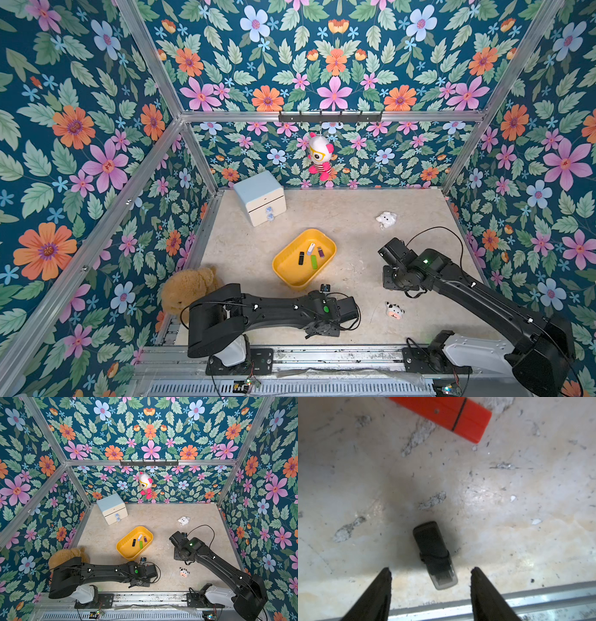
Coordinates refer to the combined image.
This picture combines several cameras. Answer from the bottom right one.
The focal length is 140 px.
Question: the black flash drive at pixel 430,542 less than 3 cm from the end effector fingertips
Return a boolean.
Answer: True

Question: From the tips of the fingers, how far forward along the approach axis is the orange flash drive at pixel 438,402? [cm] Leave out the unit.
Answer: 2.3

